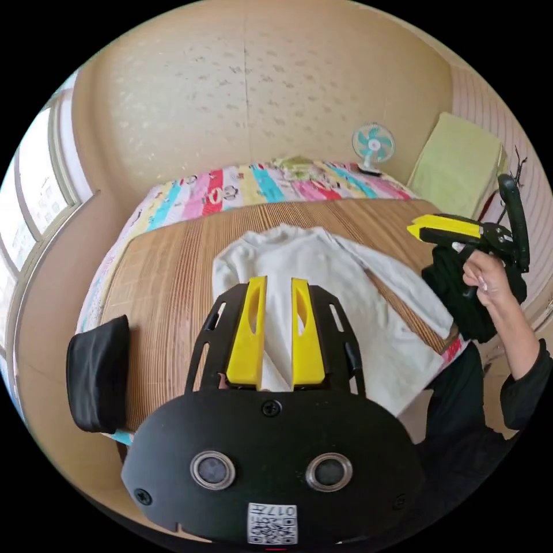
Query: Depth reading at point (295, 235)? Use meters.
Result: 0.530
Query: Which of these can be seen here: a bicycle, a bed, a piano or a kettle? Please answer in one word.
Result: Bed
Query: Camera-to-white long sleeve located at (345, 276) range? Use meters.
Result: 0.413
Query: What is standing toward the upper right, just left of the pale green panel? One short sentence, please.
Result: It is a small electric fan.
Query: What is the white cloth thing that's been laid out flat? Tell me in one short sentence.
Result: It is a long-sleeved white top.
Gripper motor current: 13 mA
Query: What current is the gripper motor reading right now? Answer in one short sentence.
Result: The gripper motor current is 13 mA.
Query: From the viewpoint of this shot, is point (409, 171) under 0.6 m away?
Result: no
